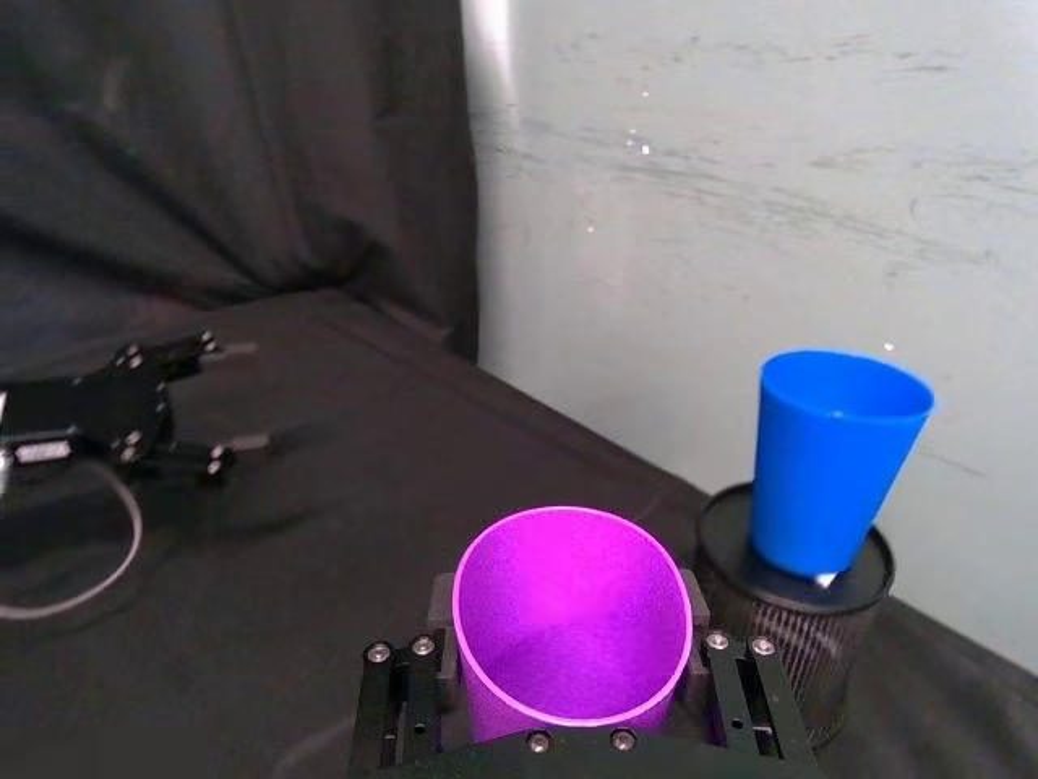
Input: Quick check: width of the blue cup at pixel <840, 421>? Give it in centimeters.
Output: 5
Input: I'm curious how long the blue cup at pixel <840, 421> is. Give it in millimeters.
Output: 95
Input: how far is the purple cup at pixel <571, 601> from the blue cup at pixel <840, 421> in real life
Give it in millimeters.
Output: 120
